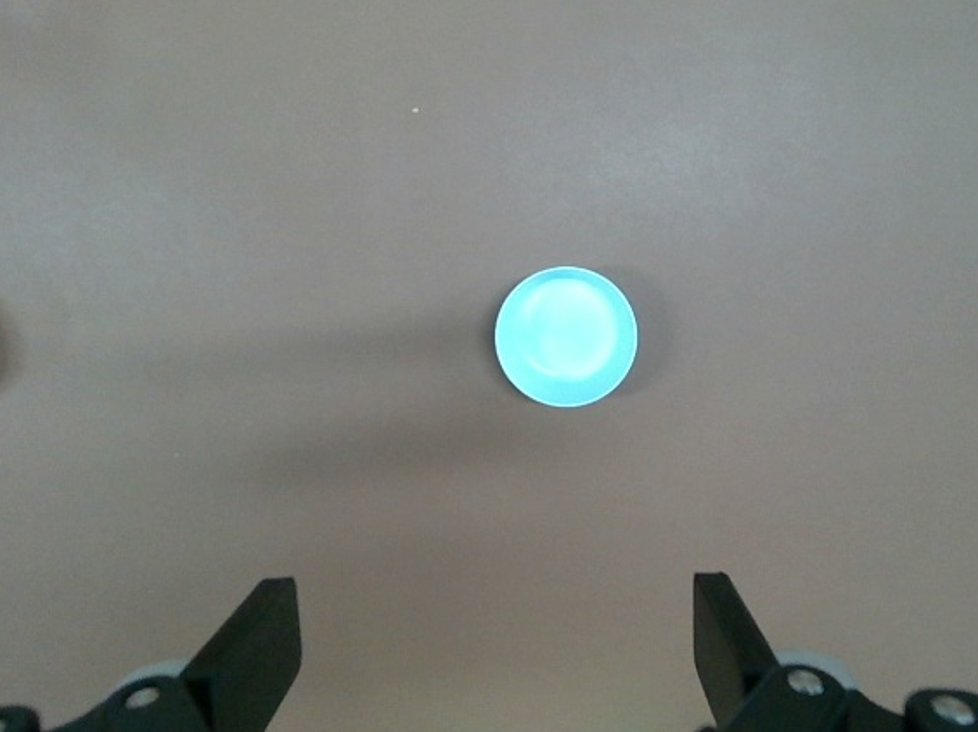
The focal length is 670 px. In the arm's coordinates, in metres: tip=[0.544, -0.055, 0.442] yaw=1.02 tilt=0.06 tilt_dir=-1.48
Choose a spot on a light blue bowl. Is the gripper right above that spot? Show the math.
Light blue bowl: at (565, 331)
Where the gripper would land: (549, 331)
Offset right in the image ≈ 0.014 m
Offset up in the image ≈ -0.001 m
Image right, in the arm's axes = (cos(yaw), sin(yaw)) = (cos(1.02), sin(1.02)) = (0.523, 0.852)
Image up, in the arm's axes = (-sin(yaw), cos(yaw)) = (-0.852, 0.523)
Move = offset right × image right + offset up × image up = 0.014 × (0.523, 0.852) + (-0.001) × (-0.852, 0.523) = (0.008, 0.011) m
Target = tip + move = (0.544, -0.055) + (0.008, 0.011) = (0.552, -0.044) m
Length of the move = √(0.008² + 0.011²) = 0.014 m
Lined up (within 0.02 m)? 0.014 < 0.02, so yes
